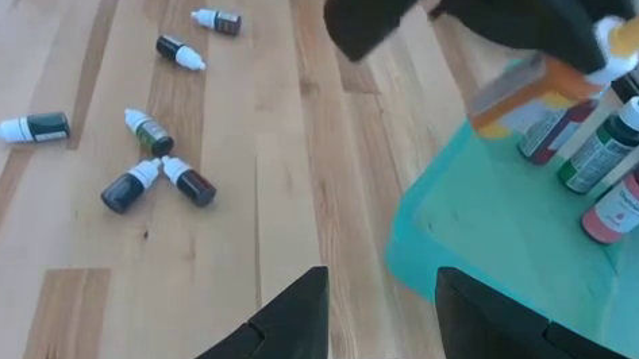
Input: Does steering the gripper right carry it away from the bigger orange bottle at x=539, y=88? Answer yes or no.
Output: no
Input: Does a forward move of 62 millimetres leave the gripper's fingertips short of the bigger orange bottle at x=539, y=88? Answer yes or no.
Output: yes
